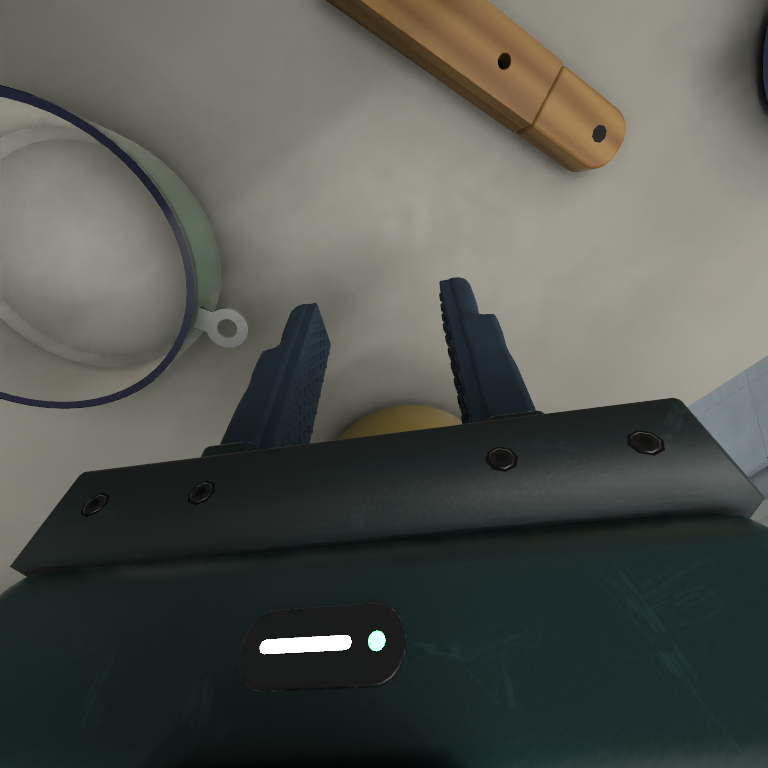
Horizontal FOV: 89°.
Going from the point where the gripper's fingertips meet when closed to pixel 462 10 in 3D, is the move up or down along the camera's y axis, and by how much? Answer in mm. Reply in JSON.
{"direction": "up", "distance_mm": 133}

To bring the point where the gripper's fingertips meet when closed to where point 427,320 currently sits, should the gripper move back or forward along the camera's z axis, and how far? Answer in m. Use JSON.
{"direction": "forward", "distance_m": 0.085}

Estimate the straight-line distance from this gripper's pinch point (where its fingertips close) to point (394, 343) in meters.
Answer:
0.09

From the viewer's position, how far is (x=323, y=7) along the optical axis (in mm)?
172

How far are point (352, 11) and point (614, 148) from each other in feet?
0.46

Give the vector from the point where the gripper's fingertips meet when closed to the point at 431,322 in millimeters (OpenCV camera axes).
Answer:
(30, -10, 86)

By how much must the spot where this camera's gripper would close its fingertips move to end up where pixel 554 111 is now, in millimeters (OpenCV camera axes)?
(83, -104, 36)

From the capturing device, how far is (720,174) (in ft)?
0.76

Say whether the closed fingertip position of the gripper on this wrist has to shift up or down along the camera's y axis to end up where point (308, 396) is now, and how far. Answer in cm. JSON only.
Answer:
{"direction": "down", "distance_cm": 3.1}

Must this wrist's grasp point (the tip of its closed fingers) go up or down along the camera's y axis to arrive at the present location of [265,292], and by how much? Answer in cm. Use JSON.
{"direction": "up", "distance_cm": 2.4}

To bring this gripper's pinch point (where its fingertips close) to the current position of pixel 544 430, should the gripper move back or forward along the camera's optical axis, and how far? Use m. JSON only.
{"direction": "back", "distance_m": 0.088}

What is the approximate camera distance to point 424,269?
223 millimetres

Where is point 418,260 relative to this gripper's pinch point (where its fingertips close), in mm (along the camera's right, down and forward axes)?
(21, -44, 70)

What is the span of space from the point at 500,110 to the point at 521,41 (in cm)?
2.6

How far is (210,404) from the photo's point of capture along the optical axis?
23.3 centimetres

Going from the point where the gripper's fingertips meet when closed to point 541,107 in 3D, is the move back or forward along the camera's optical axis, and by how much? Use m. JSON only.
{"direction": "forward", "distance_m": 0.035}

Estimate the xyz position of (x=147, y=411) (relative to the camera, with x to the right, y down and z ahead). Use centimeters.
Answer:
(-14.0, 1.6, 22.8)

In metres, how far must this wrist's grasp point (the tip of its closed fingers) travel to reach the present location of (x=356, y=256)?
0.08

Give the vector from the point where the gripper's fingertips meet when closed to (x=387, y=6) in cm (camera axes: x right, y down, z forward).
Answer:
(0.2, -13.1, 1.1)

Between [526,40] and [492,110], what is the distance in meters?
0.03
